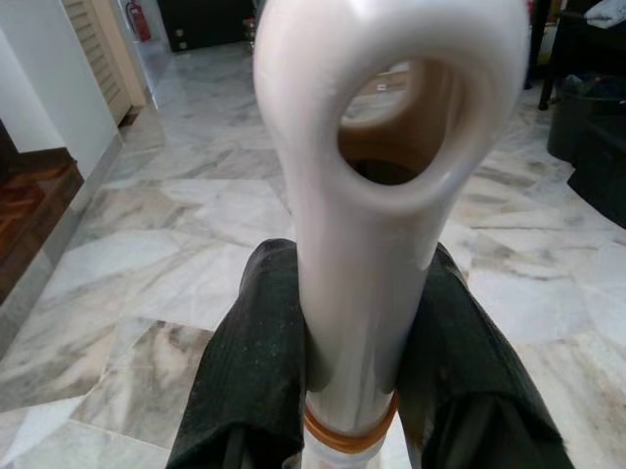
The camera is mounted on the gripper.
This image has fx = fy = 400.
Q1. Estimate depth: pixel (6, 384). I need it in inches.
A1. I'd say 38.9 in.

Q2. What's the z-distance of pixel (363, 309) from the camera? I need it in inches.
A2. It's about 2.5 in away.

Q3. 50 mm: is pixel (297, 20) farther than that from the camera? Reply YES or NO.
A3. YES

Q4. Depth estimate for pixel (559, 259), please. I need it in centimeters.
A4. Roughly 113.5 cm from the viewpoint.

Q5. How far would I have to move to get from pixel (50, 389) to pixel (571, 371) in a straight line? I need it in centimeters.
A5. Estimated: 121.7 cm.

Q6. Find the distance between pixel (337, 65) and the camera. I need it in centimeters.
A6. I'd estimate 7.1 cm.

